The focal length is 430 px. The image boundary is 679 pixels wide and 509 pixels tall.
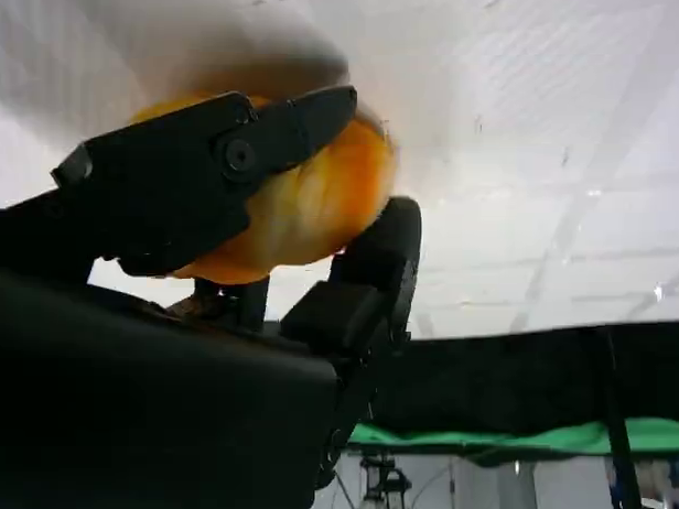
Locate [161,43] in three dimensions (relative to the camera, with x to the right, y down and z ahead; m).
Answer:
(-0.050, -0.060, 0.122)

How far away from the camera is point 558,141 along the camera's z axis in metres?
0.157

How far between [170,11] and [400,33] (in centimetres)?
6.1

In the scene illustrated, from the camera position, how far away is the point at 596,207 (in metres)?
0.200

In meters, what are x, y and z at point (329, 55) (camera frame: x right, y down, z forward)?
(-0.003, -0.057, 0.124)

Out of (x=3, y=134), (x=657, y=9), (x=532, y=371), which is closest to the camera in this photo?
(x=657, y=9)

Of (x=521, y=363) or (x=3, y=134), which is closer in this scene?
(x=3, y=134)

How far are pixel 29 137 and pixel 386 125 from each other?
0.133 metres

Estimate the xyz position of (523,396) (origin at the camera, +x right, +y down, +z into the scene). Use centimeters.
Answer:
(28.3, 21.9, 66.1)

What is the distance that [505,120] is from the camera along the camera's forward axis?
14.8cm

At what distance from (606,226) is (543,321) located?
0.194 metres

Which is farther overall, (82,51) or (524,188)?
(524,188)

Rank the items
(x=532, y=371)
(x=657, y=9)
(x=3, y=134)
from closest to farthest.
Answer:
(x=657, y=9) → (x=3, y=134) → (x=532, y=371)

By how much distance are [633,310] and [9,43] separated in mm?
422

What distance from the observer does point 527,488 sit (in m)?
1.346

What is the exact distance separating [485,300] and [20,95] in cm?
30.5

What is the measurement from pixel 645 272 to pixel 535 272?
0.229 ft

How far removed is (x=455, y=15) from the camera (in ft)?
0.365

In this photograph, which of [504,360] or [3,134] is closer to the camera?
[3,134]

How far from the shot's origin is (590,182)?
18.1 centimetres

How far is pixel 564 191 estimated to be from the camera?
0.615 feet

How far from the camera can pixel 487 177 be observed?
0.589ft

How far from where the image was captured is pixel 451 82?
132 mm
